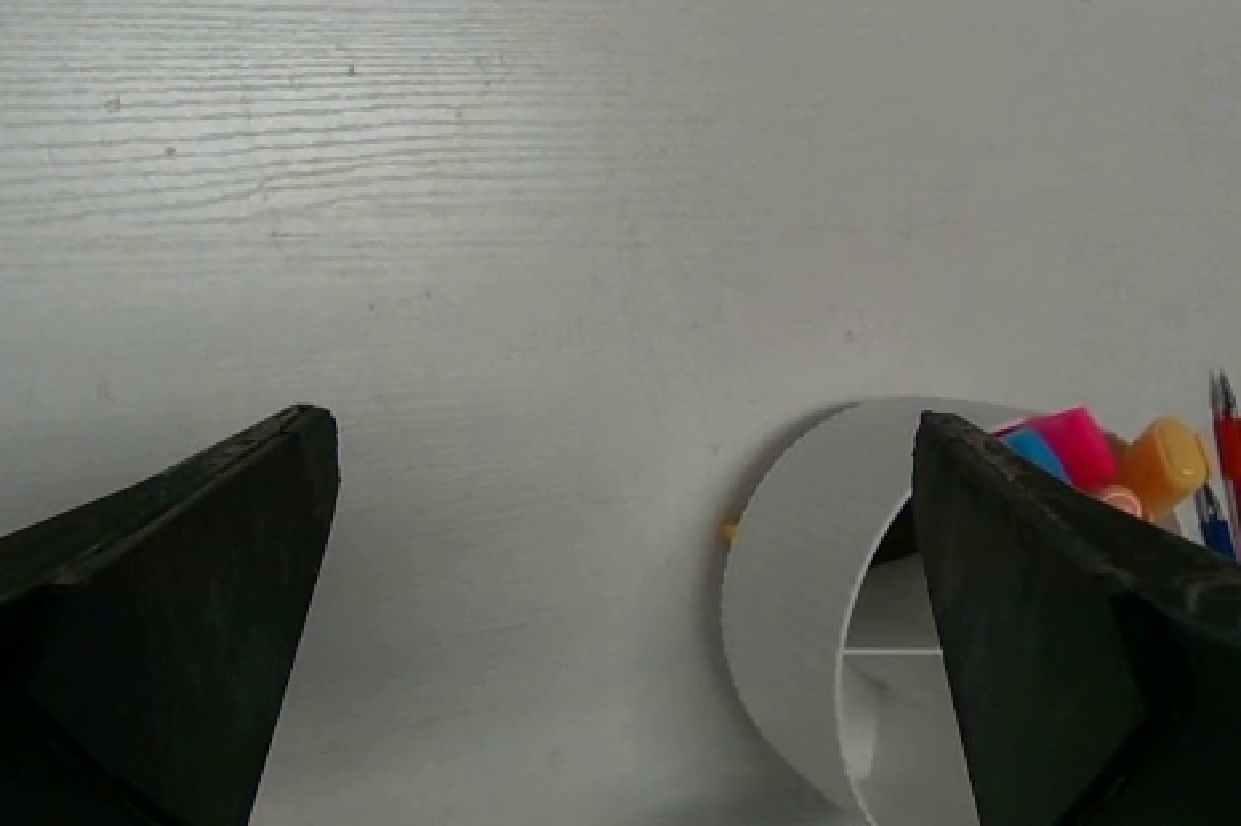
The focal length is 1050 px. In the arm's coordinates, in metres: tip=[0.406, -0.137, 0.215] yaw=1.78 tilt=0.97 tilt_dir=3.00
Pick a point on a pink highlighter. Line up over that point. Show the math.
Pink highlighter: pixel (1069, 432)
Where the gripper would land: (358, 370)
Error right in the picture ≈ 0.184 m
Error up in the picture ≈ -0.018 m
Picture right, in the arm's axes = (cos(yaw), sin(yaw)) = (cos(1.78), sin(1.78)) = (-0.208, 0.978)
Picture up, in the arm's axes = (-sin(yaw), cos(yaw)) = (-0.978, -0.208)
Move = error right · picture right + error up · picture up = 0.184 · (-0.208, 0.978) + (-0.018) · (-0.978, -0.208) = (-0.021, 0.184) m
New position = tip + move = (0.406, -0.137) + (-0.021, 0.184) = (0.385, 0.047) m
Distance to move = √((-0.021)² + 0.184²) = 0.185 m
Already lined up (within 0.02 m)? 0.185 ≥ 0.02, so no
